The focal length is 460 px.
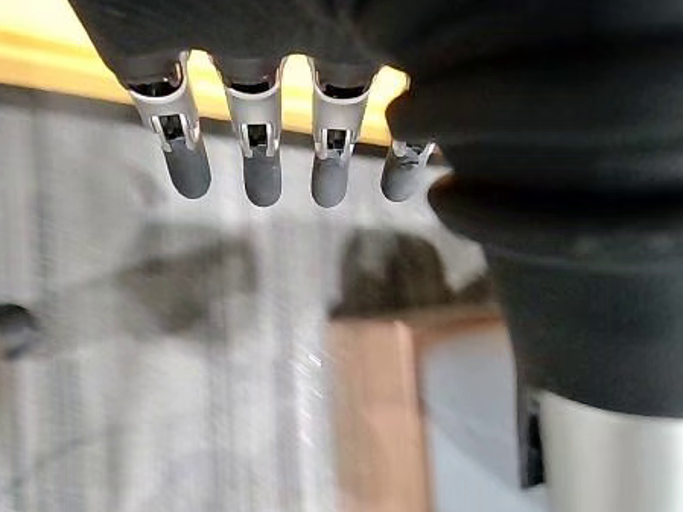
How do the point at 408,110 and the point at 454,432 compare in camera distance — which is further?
the point at 454,432

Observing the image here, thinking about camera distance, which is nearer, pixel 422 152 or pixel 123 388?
pixel 422 152

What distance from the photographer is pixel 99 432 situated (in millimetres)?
517

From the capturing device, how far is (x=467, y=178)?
6.7cm

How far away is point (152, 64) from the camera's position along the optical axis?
0.098m

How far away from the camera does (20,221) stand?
0.487 metres

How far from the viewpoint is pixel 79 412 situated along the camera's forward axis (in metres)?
0.508

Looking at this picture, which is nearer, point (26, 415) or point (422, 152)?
point (422, 152)

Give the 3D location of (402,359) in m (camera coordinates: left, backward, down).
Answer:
(-0.067, -0.515, 0.116)

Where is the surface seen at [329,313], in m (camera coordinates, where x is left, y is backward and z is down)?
(0.019, -0.685, 0.087)

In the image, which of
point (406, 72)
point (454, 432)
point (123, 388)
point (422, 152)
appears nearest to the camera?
point (406, 72)

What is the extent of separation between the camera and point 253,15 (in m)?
0.075

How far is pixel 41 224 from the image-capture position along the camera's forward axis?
498mm

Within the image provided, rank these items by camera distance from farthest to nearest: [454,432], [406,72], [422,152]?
[454,432], [422,152], [406,72]

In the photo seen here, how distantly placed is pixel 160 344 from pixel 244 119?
47.6 cm

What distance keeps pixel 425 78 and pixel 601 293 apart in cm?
3.5

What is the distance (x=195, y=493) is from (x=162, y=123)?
0.562m

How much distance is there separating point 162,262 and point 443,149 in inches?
21.69

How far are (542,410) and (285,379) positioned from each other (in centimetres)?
60.3

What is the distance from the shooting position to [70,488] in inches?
19.64

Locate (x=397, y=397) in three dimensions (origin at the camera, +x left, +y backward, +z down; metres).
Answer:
(-0.063, -0.524, 0.161)

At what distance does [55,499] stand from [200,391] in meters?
0.192

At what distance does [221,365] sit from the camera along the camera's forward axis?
1.949 feet
